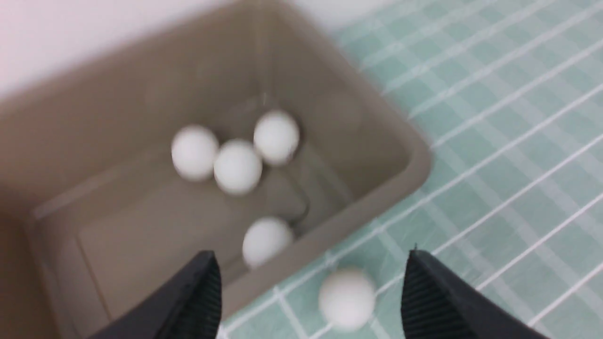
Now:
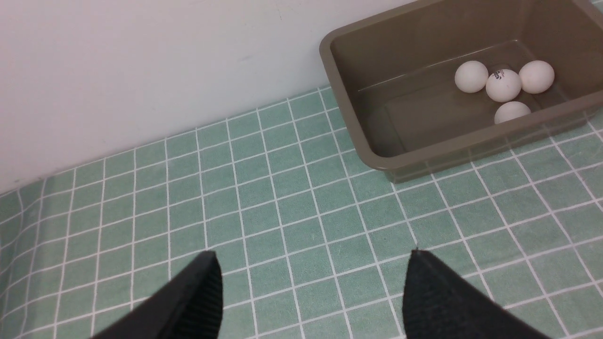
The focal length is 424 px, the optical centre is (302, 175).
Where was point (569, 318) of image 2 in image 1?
out of view
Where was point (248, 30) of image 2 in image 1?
out of view
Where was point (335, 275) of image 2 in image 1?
out of view
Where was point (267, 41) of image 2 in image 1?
out of view
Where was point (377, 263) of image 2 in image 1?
out of view
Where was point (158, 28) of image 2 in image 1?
out of view
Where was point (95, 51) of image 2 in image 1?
out of view
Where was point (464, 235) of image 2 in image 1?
out of view
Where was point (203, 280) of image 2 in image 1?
on the gripper
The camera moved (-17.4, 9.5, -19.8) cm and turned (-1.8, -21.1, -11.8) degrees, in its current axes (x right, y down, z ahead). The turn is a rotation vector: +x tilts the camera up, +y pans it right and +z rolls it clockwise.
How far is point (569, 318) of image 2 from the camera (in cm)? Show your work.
In image 1: out of view, so can't triangulate
Depth ≈ 40.3 cm
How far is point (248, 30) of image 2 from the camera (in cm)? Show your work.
In image 1: out of view, so can't triangulate
Depth ≈ 52.5 cm
